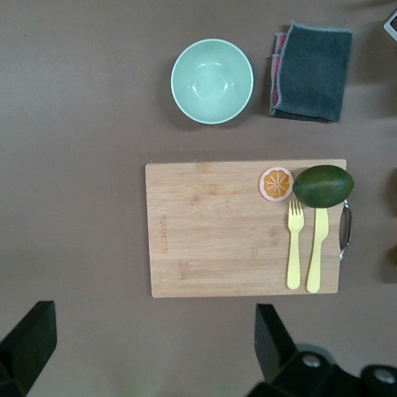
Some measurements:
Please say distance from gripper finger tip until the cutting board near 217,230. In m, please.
approximately 0.417 metres
